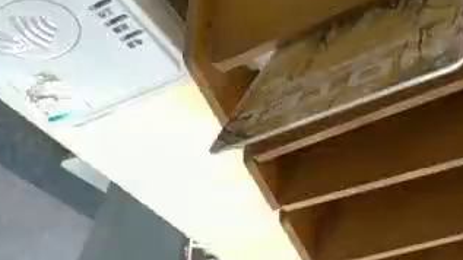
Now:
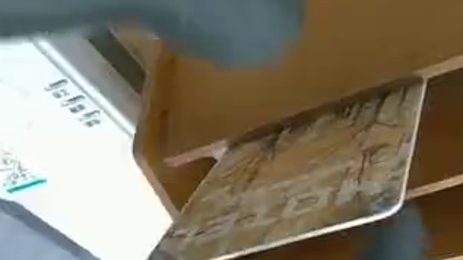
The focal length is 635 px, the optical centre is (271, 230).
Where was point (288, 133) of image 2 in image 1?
[337, 29]
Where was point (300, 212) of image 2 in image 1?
[364, 80]
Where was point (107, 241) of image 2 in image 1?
[140, 176]
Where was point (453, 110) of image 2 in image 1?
out of view
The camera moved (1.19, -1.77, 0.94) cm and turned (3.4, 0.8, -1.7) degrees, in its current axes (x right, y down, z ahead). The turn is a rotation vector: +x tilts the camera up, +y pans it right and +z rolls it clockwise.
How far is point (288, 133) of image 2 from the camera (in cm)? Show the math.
In image 1: (337, 29)
Lens distortion: small
Without the rotation = (337, 29) rotated by (-3.4, -0.8, 1.7) degrees = (332, 72)
Shift in y = 72 − 133 = -61 px
Pixels from centre = 72 − 230 = -158 px
Depth = (focal length × move down − pixels from centre × move ahead) / shift = (635 × (-1.77) − (-158) × 0.94) / (-61) = (-1123.95 − (-148.52)) / (-61) = -975.43 / (-61) = 16.0 cm
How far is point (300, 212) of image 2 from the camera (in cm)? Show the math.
In image 1: (364, 80)
Lens distortion: small
Without the rotation = (364, 80) rotated by (-3.4, -0.8, 1.7) degrees = (358, 122)
Shift in y = 122 − 212 = -90 px
Pixels from centre = 122 − 230 = -108 px
Depth = (focal length × move down − pixels from centre × move ahead) / shift = (635 × (-1.77) − (-108) × 0.94) / (-90) = (-1123.95 − (-101.52)) / (-90) = -1022.43 / (-90) = 11.4 cm
